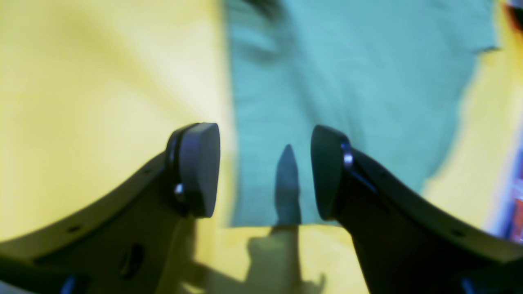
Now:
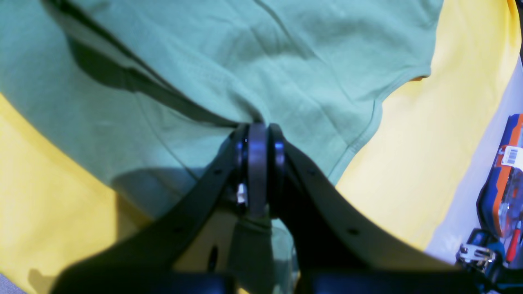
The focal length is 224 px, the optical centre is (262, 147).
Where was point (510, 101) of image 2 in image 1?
out of view
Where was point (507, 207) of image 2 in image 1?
out of view
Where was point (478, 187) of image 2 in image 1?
out of view
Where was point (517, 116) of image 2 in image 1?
out of view
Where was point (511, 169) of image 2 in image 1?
out of view
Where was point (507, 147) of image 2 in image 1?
out of view
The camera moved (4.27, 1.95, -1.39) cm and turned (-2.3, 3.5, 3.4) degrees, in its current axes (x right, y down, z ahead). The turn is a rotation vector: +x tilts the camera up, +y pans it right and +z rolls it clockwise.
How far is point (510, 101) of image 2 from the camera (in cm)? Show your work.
Match in image 1: out of view, so can't triangulate
Estimated depth ≈ 35.7 cm
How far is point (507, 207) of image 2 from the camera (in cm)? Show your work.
Match in image 1: out of view, so can't triangulate
Estimated depth ≈ 29.6 cm
